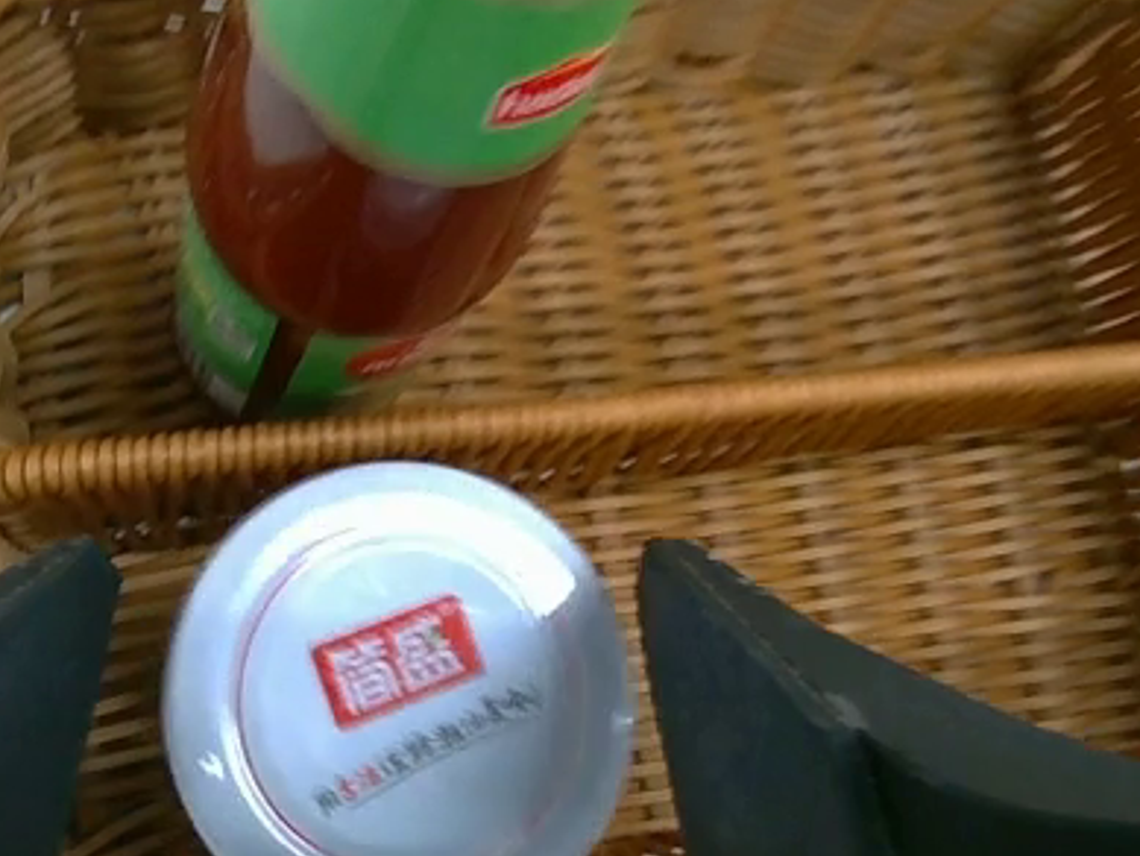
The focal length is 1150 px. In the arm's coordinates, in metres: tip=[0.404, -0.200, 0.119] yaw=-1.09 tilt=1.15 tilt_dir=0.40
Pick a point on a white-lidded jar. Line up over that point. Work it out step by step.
White-lidded jar: pixel (402, 702)
Spot straight below the gripper: (368, 566)
Offset right in the image ≈ 0.004 m
Offset up in the image ≈ -0.018 m
Image right, in the arm's axes = (cos(yaw), sin(yaw)) = (cos(-1.09), sin(-1.09)) = (0.462, -0.887)
Image up, in the arm's axes = (-sin(yaw), cos(yaw)) = (0.887, 0.462)
Move = offset right * image right + offset up * image up = 0.004 * (0.462, -0.887) + (-0.018) * (0.887, 0.462) = (-0.014, -0.012) m
New position = tip + move = (0.404, -0.200) + (-0.014, -0.012) = (0.390, -0.212) m
Distance to move = sqrt((-0.014)^2 + (-0.012)^2) = 0.018 m
Lined up to begin with (within 0.02 m)? 0.018 < 0.02, so yes
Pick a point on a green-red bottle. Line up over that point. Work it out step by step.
Green-red bottle: pixel (429, 71)
Spot straight below the gripper: (368, 566)
Offset right in the image ≈ -0.002 m
Offset up in the image ≈ 0.041 m
Image right, in the arm's axes = (cos(yaw), sin(yaw)) = (cos(-1.09), sin(-1.09)) = (0.462, -0.887)
Image up, in the arm's axes = (-sin(yaw), cos(yaw)) = (0.887, 0.462)
Move = offset right * image right + offset up * image up = -0.002 * (0.462, -0.887) + 0.041 * (0.887, 0.462) = (0.035, 0.021) m
New position = tip + move = (0.404, -0.200) + (0.035, 0.021) = (0.439, -0.179) m
Distance to move = sqrt(0.035^2 + 0.021^2) = 0.041 m
Lined up to begin with (within 0.02 m)? 0.041 >= 0.02, so no
